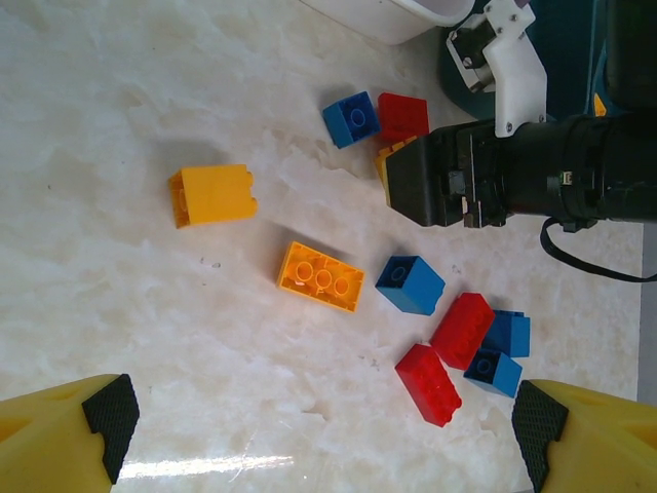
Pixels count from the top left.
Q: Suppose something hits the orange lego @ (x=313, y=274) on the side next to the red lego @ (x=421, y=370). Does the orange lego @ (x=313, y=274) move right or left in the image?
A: left
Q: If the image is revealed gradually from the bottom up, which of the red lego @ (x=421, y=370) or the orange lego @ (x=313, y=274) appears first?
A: the red lego
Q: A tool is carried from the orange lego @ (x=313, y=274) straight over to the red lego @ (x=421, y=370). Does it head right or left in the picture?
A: right
